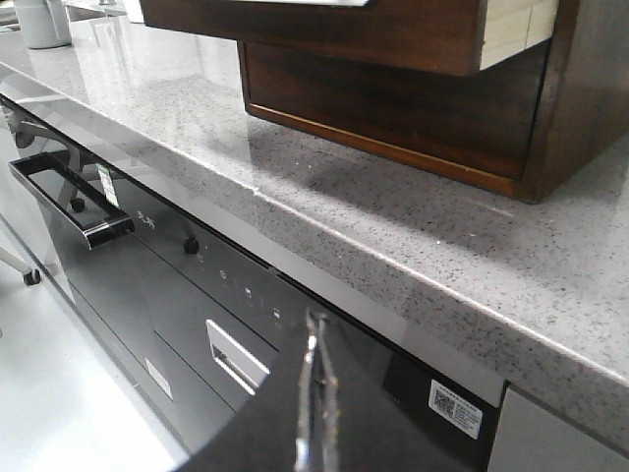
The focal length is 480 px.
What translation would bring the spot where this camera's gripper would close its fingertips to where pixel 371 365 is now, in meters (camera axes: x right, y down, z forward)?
(0.042, 0.078, 0.264)

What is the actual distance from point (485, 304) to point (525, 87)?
15.4cm

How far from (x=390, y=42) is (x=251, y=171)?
204 millimetres

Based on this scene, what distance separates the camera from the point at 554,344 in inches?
9.36

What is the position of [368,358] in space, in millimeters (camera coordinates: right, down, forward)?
(39, 105, 381)

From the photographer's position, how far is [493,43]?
245 mm

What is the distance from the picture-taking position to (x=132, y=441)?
1199 millimetres

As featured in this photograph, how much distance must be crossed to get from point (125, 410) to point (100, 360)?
231mm

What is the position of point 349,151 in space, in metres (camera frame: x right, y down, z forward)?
(0.030, -0.070, 0.457)

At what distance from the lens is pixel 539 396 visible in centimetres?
25.3

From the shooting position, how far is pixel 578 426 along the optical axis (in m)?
0.244

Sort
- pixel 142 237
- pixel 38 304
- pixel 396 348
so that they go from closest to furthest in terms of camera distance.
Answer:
pixel 396 348 → pixel 142 237 → pixel 38 304

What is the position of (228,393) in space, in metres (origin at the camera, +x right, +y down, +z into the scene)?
(-0.129, 0.242, 0.697)

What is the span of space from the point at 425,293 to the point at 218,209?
267 mm

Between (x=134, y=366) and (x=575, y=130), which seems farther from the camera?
(x=134, y=366)

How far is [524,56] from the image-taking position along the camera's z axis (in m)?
0.314

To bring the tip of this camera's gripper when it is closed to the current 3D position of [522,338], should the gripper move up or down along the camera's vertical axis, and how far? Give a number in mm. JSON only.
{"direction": "down", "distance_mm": 26}

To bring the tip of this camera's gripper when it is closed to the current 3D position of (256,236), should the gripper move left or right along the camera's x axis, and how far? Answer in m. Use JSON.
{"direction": "left", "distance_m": 0.059}

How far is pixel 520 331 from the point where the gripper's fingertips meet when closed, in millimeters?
168

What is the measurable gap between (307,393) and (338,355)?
0.046 feet

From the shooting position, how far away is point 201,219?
55.1 cm

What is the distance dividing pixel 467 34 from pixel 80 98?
0.590 metres

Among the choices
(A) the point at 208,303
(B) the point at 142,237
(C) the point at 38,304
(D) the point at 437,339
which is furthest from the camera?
(C) the point at 38,304

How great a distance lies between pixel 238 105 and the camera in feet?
1.965

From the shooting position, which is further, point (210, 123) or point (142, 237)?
point (142, 237)

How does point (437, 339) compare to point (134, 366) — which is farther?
point (134, 366)

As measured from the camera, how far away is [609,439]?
23.1 cm
